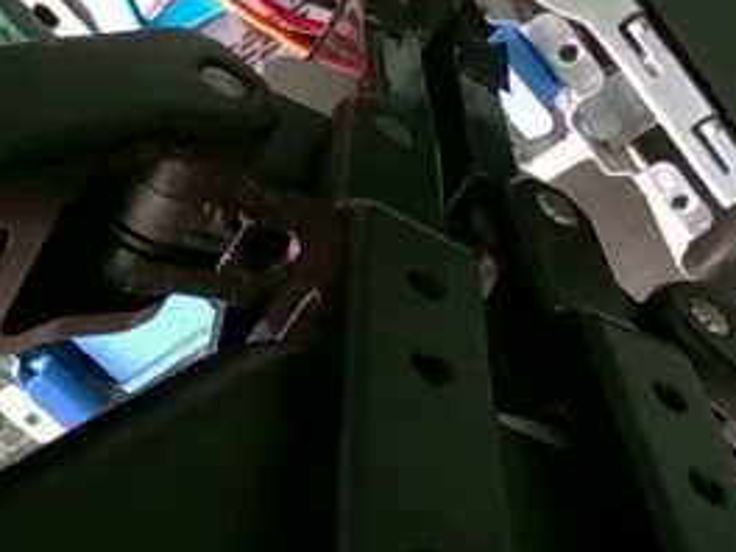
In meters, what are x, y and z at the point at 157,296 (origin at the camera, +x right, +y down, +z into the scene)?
(-0.021, 0.002, 0.112)

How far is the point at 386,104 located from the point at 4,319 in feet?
0.161

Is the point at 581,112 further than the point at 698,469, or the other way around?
the point at 581,112

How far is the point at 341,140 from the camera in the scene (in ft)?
0.376

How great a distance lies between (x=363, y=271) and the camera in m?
0.090

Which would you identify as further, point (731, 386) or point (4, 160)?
point (731, 386)

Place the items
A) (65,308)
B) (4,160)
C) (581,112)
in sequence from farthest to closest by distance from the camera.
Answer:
(581,112) > (65,308) > (4,160)

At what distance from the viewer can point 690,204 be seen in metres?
0.194

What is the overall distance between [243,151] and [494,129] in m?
0.046

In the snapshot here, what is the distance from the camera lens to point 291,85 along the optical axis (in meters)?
0.121

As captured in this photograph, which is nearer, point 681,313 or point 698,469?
point 698,469

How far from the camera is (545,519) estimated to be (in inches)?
3.39

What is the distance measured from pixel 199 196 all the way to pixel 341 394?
3.5cm

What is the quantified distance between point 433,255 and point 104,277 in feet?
0.110

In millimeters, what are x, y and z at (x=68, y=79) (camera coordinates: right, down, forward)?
(-27, -18, 98)

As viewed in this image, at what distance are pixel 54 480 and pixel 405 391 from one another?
25 mm

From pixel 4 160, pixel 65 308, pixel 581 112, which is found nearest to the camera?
pixel 4 160

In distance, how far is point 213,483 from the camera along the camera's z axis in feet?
0.247

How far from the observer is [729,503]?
0.285ft

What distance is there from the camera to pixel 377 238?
9.5cm

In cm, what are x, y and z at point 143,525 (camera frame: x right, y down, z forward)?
(-1.4, 1.5, 7.0)

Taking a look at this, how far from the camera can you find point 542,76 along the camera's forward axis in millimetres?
179
